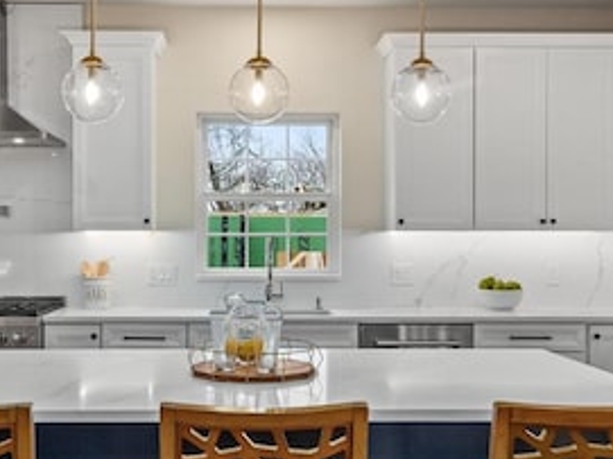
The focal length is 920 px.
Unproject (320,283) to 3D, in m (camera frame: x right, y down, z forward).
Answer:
(0.08, 0.33, 5.56)

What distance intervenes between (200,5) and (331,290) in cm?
186

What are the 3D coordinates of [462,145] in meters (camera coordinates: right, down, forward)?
(0.88, -0.47, 5.30)

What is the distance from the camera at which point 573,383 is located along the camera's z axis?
2.69 meters

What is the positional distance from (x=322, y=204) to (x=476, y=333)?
1.24 m

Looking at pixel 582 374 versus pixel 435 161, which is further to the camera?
pixel 435 161

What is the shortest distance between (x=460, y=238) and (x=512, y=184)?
49 centimetres

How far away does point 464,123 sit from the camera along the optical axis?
17.4 ft

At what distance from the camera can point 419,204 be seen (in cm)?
528

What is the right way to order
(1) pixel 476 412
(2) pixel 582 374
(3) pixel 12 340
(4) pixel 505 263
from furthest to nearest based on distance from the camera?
(4) pixel 505 263, (3) pixel 12 340, (2) pixel 582 374, (1) pixel 476 412

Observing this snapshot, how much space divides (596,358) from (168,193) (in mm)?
2568

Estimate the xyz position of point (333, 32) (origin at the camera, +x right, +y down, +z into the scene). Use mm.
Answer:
(157, -1175, 5562)

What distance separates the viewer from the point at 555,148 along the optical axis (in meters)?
5.33

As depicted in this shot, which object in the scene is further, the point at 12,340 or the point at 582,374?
the point at 12,340

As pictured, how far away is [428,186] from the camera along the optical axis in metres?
5.28

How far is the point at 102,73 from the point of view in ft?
9.75

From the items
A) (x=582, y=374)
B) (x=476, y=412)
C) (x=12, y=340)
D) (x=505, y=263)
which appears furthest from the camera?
(x=505, y=263)

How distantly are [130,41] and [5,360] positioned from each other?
8.55 ft

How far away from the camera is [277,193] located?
18.2 ft

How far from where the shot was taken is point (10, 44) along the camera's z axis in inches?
212

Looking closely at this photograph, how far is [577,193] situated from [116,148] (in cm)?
262

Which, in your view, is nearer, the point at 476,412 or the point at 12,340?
the point at 476,412

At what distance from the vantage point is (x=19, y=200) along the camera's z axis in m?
5.43
